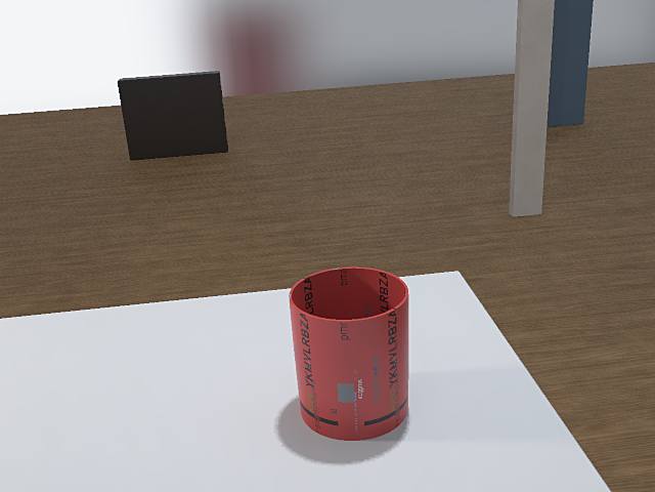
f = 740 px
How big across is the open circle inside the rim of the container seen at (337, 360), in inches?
3.4 inches.
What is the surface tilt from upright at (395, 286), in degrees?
1°.
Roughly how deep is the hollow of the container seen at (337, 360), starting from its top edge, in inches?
3.9 inches.
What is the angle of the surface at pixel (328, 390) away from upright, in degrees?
1°.
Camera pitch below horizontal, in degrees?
23°.
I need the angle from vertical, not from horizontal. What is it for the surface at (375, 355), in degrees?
1°.
